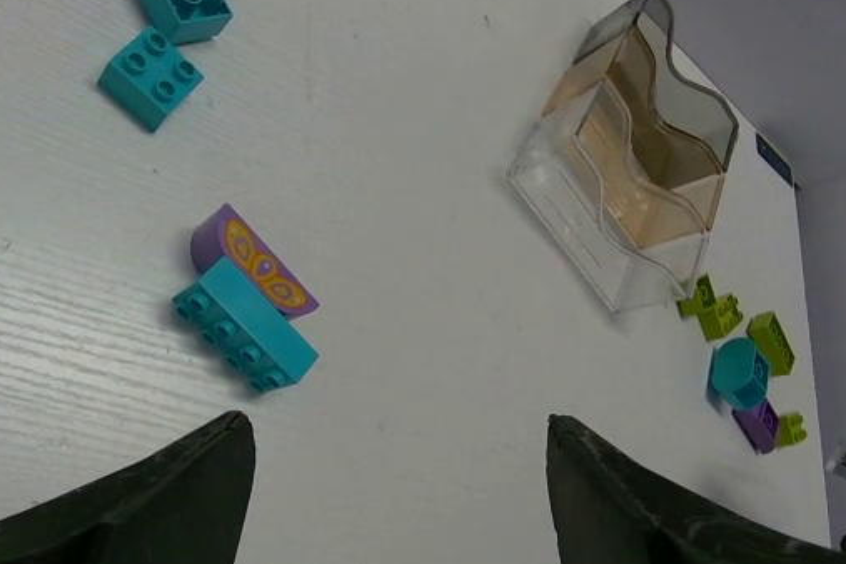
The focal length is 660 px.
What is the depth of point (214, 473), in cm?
12.1
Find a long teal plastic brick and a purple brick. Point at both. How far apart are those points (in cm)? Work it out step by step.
Long teal plastic brick: at (224, 306), depth ≈ 28.4 cm
Purple brick: at (224, 236), depth ≈ 29.0 cm
Offset across the image ≈ 3.2 cm
Depth offset = 29.0 − 28.4 = 0.6 cm
Straight-line distance = √(offset across the image² + depth offset²) = √(3.2² + 0.6²) = 3.3 cm
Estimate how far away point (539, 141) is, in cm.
50.1
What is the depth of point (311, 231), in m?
0.36
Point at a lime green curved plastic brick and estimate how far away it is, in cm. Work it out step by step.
Position in the image: (770, 332)
Edge pixels: (757, 315), (787, 373)
Size in the image = √((787 − 757)² + (373 − 315)²) = 65 px
Physical size ≈ 7.0 cm
Depth = focal length × physical size / size in the image = 660 × 7.0 / 65 = 71.1 cm
